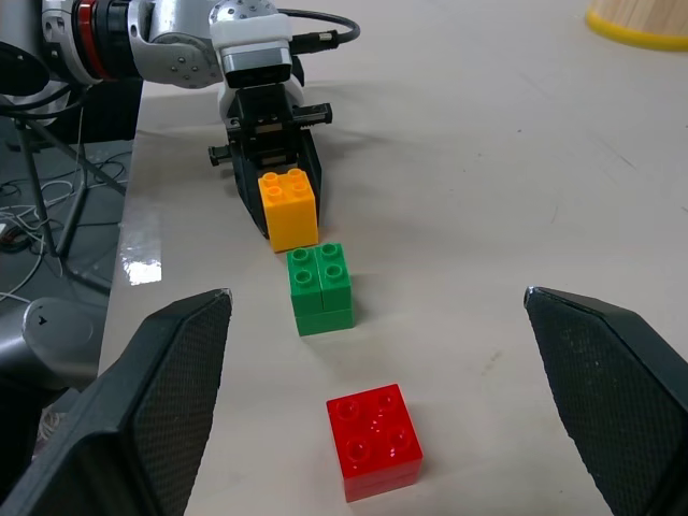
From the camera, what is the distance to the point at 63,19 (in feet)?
0.972

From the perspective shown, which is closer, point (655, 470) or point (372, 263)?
point (655, 470)

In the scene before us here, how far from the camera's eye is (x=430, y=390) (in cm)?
20.8

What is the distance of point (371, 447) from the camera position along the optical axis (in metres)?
0.158

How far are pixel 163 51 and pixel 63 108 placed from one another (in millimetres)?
143

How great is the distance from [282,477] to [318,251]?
0.358 ft

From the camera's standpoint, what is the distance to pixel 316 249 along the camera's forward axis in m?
0.227

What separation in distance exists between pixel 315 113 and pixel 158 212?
0.448 ft

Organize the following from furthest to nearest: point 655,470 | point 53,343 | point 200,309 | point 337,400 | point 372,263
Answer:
point 53,343, point 372,263, point 337,400, point 200,309, point 655,470

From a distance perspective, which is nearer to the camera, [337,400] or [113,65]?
[337,400]

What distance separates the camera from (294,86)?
12.53 inches

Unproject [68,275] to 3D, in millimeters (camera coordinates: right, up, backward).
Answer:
(-704, -52, -1103)

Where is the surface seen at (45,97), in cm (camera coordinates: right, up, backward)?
(-24.3, 13.2, -35.1)

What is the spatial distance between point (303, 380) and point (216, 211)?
0.497 ft

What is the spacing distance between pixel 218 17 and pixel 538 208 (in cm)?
24.7

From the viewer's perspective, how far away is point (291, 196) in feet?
0.845

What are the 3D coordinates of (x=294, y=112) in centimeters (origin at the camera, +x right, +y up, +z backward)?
(-3.2, 10.4, -30.8)

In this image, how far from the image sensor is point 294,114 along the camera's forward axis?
306mm

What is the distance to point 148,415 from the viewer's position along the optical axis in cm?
6.0

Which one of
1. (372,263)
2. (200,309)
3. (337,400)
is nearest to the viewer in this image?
(200,309)

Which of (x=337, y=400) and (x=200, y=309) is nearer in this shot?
(x=200, y=309)

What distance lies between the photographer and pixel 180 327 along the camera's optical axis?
73mm

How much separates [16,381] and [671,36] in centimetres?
74.1
